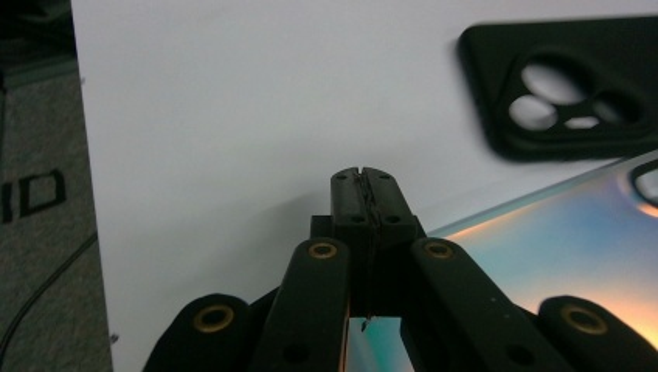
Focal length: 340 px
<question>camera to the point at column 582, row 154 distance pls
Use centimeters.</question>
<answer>13.4 cm</answer>
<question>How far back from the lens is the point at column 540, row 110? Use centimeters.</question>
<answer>13.8 cm</answer>
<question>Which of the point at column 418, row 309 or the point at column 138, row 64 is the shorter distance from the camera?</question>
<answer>the point at column 418, row 309</answer>
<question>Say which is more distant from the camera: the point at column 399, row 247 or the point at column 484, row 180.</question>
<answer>the point at column 484, row 180</answer>
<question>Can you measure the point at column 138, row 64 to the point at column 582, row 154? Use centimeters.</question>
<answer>20.4 cm</answer>
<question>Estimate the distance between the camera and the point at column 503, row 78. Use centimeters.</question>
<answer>14.7 cm</answer>
